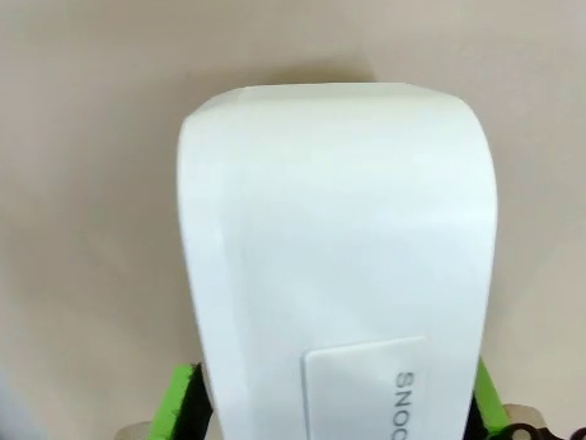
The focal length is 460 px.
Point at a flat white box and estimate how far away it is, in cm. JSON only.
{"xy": [336, 239], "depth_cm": 6.9}
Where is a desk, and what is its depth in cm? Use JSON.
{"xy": [38, 111], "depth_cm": 11.9}
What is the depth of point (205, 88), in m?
0.12
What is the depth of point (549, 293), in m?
0.15
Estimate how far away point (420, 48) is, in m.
0.12
